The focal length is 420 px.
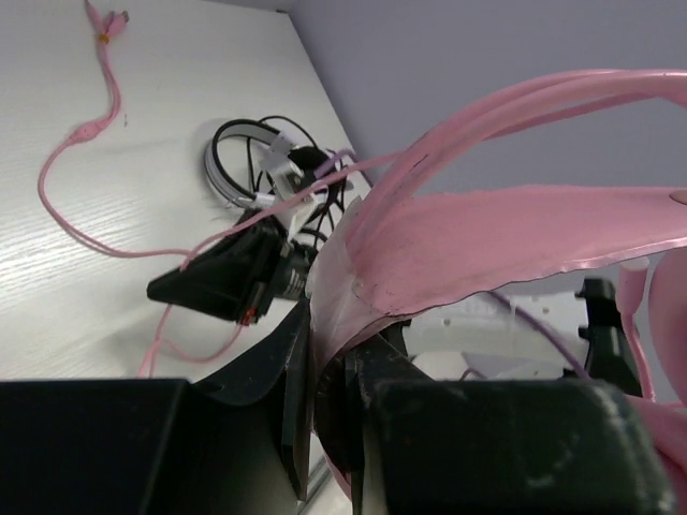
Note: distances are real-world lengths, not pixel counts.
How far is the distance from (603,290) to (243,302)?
0.346 metres

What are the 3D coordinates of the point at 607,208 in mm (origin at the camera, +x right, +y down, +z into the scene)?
(67, -14, 107)

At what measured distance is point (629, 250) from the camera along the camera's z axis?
99mm

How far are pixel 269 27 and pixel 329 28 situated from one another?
11.8 centimetres

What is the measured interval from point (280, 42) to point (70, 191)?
0.518m

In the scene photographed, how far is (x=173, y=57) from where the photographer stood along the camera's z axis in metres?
0.591

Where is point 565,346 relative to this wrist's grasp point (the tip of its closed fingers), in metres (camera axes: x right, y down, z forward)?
(0.211, 0.061, 0.242)

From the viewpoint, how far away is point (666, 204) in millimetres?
106

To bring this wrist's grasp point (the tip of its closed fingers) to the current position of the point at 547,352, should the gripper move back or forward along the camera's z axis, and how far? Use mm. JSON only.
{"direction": "forward", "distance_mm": 257}

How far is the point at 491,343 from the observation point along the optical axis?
0.427m

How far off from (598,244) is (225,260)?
330mm

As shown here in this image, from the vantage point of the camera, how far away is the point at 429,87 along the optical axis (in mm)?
763

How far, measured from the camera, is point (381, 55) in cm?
78.6

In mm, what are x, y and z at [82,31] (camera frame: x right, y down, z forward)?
(-319, -279, 500)

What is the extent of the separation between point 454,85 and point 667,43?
30.1 centimetres

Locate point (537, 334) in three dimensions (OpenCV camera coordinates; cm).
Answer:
(18.4, 6.8, 40.3)

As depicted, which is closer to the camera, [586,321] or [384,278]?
[384,278]

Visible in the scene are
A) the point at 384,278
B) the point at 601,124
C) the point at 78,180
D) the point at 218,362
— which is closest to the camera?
the point at 384,278

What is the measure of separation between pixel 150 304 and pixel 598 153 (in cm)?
68.9

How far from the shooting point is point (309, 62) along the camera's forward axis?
84.3 centimetres

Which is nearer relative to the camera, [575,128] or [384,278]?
[384,278]

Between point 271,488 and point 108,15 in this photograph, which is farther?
point 108,15

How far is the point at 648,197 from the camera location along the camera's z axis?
10.8 cm

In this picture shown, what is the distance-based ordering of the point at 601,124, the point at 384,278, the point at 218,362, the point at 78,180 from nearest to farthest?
the point at 384,278
the point at 78,180
the point at 218,362
the point at 601,124

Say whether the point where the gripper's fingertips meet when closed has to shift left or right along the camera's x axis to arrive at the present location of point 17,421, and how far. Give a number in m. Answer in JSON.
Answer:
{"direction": "left", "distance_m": 0.020}

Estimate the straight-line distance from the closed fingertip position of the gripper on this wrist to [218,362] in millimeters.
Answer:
400

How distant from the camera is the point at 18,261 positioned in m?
0.386
